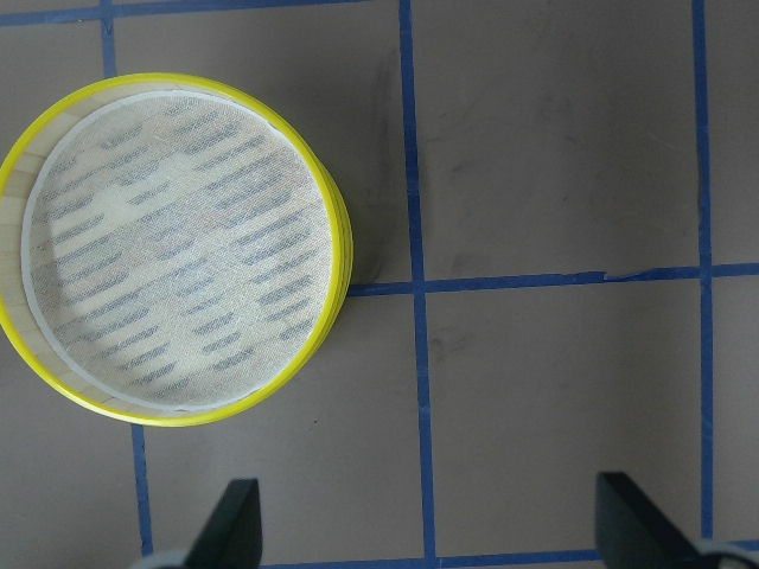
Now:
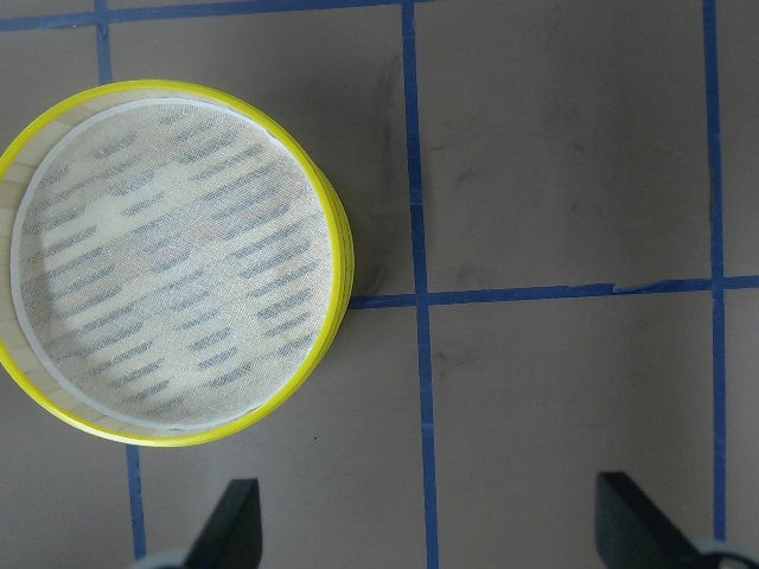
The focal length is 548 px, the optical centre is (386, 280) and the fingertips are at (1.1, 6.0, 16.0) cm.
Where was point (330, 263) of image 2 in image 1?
[330, 250]
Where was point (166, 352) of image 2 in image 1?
[172, 336]
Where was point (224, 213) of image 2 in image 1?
[228, 203]
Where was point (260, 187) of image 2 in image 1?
[261, 177]
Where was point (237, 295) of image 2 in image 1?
[240, 281]
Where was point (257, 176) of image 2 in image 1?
[260, 166]
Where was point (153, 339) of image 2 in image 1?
[159, 324]
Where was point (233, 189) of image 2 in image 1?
[235, 178]
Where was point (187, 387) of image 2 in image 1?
[192, 369]
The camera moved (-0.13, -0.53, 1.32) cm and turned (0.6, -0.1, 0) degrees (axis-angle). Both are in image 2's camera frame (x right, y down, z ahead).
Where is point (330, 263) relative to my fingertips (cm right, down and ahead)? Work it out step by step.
Match in image 1: (330, 250)
Lens distortion: small
Corrected for the turn = (330, 250) rotated by (-0.6, 0.1, 0) degrees = (331, 256)
Disparity in y = 256 - 263 = -7 px, too small to triangulate
Depth ≈ 35.2 cm
Right of the camera = (x - centre x) * depth / focal length = (330 - 386) * 35.2 / 548 = -3.6 cm
Down from the camera = (y - centre y) * depth / focal length = (263 - 280) * 35.2 / 548 = -1.1 cm
Offset = (right, down, depth) - fingertips = (-3.6, -1.1, 35.2) - (1.1, 6.0, 16.0) = (-4.7, -7.1, 19.2) cm
Between the fingers? no
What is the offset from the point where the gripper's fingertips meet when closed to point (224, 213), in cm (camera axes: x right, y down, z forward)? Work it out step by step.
Match in image 1: (228, 203)
Lens distortion: small
Corrected for the turn = (228, 203) rotated by (-0.6, 0.1, 0) degrees = (229, 209)
Disparity in x = 229 - 224 = 5 px, too small to triangulate
Depth ≈ 35.1 cm
Right of the camera = (x - centre x) * depth / focal length = (224 - 386) * 35.1 / 548 = -10.4 cm
Down from the camera = (y - centre y) * depth / focal length = (213 - 280) * 35.1 / 548 = -4.3 cm
Offset = (right, down, depth) - fingertips = (-10.4, -4.3, 35.1) - (1.1, 6.0, 16.0) = (-11.5, -10.3, 19.1) cm
Between the fingers? no
